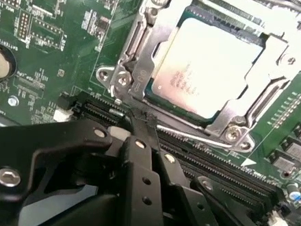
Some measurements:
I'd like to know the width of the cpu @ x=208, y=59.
roughly 4.4 centimeters
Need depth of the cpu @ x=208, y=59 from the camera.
Depth: 13.5 centimeters.
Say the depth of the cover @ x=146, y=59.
Somewhere near 14.3 centimeters.
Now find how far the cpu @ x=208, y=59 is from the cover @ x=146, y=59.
About 3.1 centimeters apart.
